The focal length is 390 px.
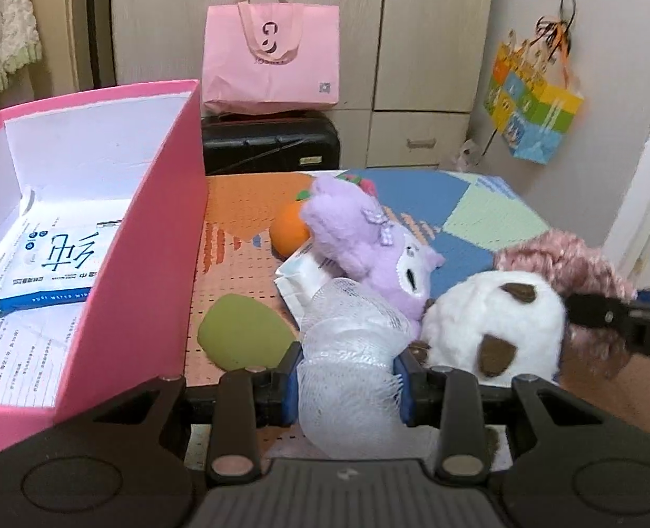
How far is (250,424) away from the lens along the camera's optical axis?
75mm

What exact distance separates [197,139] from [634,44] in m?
0.796

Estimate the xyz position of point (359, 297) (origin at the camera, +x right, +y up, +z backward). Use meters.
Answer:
(0.014, -0.014, -0.160)

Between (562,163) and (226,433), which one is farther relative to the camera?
(562,163)

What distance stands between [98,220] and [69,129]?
0.087m

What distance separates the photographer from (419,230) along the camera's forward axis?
12.85 inches

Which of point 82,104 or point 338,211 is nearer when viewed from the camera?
point 338,211

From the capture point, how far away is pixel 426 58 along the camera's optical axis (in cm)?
99.9

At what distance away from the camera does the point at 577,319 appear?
0.186 metres

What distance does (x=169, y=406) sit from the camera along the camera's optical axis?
0.264 feet

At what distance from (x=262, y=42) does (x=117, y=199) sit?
0.644 m

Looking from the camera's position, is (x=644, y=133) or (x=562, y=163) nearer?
(x=644, y=133)

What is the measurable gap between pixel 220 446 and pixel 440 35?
1178 millimetres

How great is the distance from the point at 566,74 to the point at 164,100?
0.835 m

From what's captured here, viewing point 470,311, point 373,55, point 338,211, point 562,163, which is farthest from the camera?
point 373,55

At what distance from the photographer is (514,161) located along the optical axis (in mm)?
968

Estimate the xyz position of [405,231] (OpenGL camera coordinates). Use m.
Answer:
(0.051, 0.021, -0.245)

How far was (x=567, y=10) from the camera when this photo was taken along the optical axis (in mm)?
649

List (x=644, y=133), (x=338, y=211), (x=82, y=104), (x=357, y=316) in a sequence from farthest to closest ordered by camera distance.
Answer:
(x=644, y=133) → (x=82, y=104) → (x=338, y=211) → (x=357, y=316)

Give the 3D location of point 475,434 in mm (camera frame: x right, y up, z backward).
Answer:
(29, -33, -67)

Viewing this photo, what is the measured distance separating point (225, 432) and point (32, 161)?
35.9 centimetres

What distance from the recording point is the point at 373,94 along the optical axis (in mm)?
1041

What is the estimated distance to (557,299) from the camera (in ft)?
0.566
